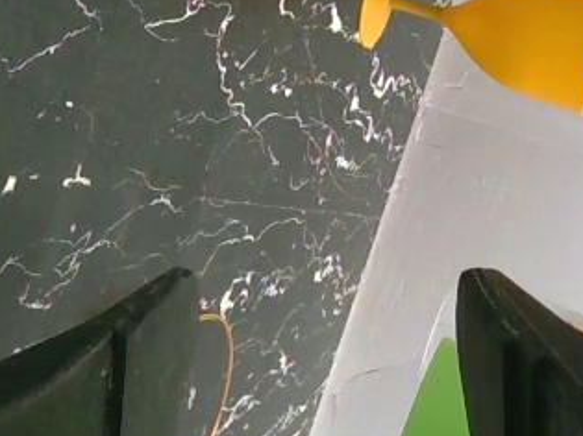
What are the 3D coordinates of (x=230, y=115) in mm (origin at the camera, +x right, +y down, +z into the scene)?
(-30, -52, 371)

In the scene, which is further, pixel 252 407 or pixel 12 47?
pixel 252 407

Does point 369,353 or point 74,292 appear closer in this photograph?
point 74,292

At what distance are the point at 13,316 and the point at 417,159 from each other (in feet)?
2.00

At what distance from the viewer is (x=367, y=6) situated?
1.665 feet

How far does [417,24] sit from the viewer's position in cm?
67.1

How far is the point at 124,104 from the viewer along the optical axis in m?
0.28

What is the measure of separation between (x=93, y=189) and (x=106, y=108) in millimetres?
32

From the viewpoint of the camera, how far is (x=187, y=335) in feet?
0.45

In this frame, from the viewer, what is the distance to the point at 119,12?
0.861ft

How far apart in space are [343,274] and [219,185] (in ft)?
1.17

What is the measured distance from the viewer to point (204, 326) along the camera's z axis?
0.44m

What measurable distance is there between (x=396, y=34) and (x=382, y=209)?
0.783ft

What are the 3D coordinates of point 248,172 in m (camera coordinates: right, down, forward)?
(-0.023, -0.026, 0.419)

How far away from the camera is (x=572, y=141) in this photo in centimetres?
77.7

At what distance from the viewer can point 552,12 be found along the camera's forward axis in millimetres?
456

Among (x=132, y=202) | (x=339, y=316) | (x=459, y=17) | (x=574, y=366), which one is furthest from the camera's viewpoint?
(x=339, y=316)

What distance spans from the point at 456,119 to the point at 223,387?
44.6cm

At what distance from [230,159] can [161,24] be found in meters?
0.11

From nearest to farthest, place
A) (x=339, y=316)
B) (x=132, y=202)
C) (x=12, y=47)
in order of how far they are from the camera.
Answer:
(x=12, y=47), (x=132, y=202), (x=339, y=316)

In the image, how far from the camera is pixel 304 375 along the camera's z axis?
0.72 m

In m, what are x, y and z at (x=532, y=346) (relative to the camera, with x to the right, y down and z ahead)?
(0.032, 0.017, 0.095)

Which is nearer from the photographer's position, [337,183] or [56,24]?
[56,24]
